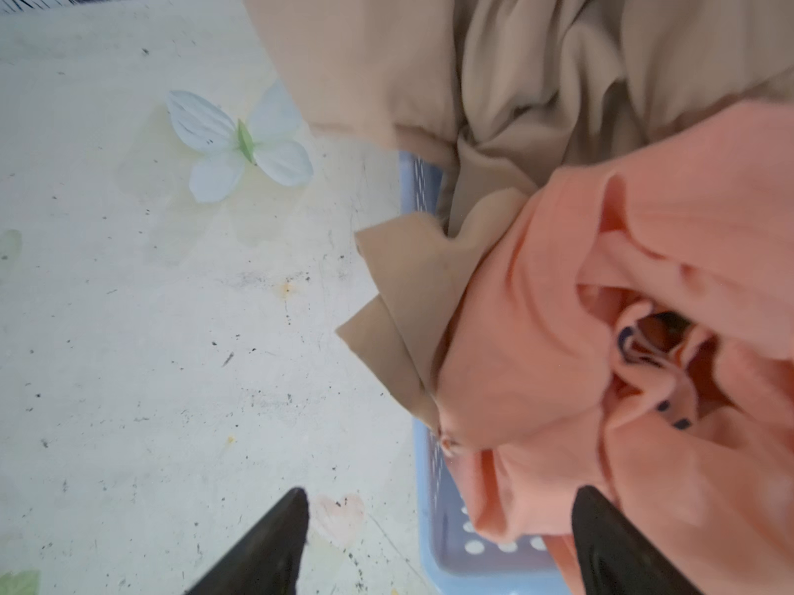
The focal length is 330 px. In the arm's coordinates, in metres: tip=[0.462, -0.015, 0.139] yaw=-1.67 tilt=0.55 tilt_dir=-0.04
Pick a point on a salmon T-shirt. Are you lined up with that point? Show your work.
Salmon T-shirt: at (697, 232)
Going straight down, the gripper lands at: (443, 444)
Gap right in the picture ~ 0.095 m
Gap up in the picture ~ 0.080 m
Picture right, in the arm's axes = (cos(yaw), sin(yaw)) = (cos(-1.67), sin(-1.67)) = (-0.099, -0.995)
Picture up, in the arm's axes = (-sin(yaw), cos(yaw)) = (0.995, -0.099)
Move = gap right * picture right + gap up * picture up = 0.095 * (-0.099, -0.995) + 0.080 * (0.995, -0.099) = (0.070, -0.102) m
New position = tip + move = (0.462, -0.015) + (0.070, -0.102) = (0.532, -0.117) m
Distance to move = sqrt(0.070**2 + (-0.102)**2) = 0.124 m
Lined up (within 0.02 m)? 0.124 >= 0.02, so no
